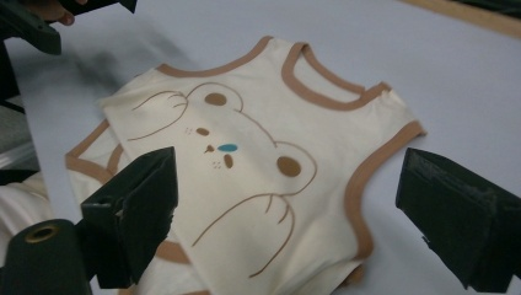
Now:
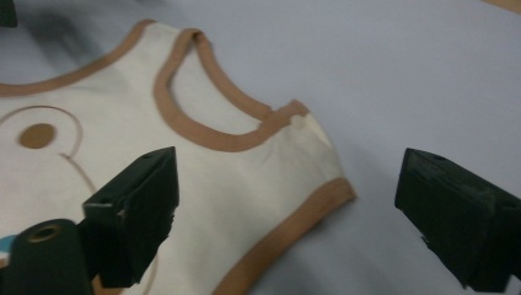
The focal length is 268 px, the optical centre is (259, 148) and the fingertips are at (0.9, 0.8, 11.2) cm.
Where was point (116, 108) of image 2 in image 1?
[261, 86]
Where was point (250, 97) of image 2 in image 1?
[348, 83]
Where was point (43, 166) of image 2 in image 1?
[227, 114]
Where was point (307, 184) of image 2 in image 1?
[396, 125]
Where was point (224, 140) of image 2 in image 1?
[339, 104]
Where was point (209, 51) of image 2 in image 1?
[313, 57]
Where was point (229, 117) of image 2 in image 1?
[337, 92]
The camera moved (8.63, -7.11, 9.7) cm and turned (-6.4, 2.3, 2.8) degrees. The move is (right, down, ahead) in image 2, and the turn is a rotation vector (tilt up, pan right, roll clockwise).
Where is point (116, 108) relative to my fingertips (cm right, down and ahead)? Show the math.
Match in image 1: (261, 86)
Lens distortion: small
Corrected for the turn = (261, 86) rotated by (6.4, -2.3, -2.8) degrees = (246, 54)
Disparity in x = 246 - 116 = 130 px
Pixels from centre = 246 - 259 = -13 px
Depth = (focal length · move right - pixels from centre · move ahead) / disparity = (268 · 8.63 - (-13) · 9.7) / 130 = (2312.84 - (-126.1)) / 130 = 2438.94 / 130 = 18.8 cm
Right of the camera = (x - centre x) · depth / focal length = (116 - 259) · 18.8 / 268 = -10.0 cm
Down from the camera = (y - centre y) · depth / focal length = (108 - 148) · 18.8 / 268 = -2.8 cm
Offset = (right, down, depth) - fingertips = (-10.0, -2.8, 18.8) - (0.9, 0.8, 11.2) = (-10.9, -3.6, 7.6) cm
Would closing now pinch that exact spot? no
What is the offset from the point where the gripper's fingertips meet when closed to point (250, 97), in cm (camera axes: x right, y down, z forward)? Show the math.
Match in image 1: (348, 83)
Lens distortion: small
Corrected for the turn = (348, 83) rotated by (6.4, -2.3, -2.8) degrees = (335, 47)
Disparity in x = 335 - 250 = 85 px
Pixels from centre = 335 - 259 = 76 px
Depth = (focal length · move right - pixels from centre · move ahead) / disparity = (268 · 8.63 - 76 · 9.7) / 85 = (2312.84 - 737.2) / 85 = 1575.64 / 85 = 18.5 cm
Right of the camera = (x - centre x) · depth / focal length = (250 - 259) · 18.5 / 268 = -0.6 cm
Down from the camera = (y - centre y) · depth / focal length = (97 - 148) · 18.5 / 268 = -3.5 cm
Offset = (right, down, depth) - fingertips = (-0.6, -3.5, 18.5) - (0.9, 0.8, 11.2) = (-1.5, -4.3, 7.3) cm
Would closing now pinch that exact spot? no
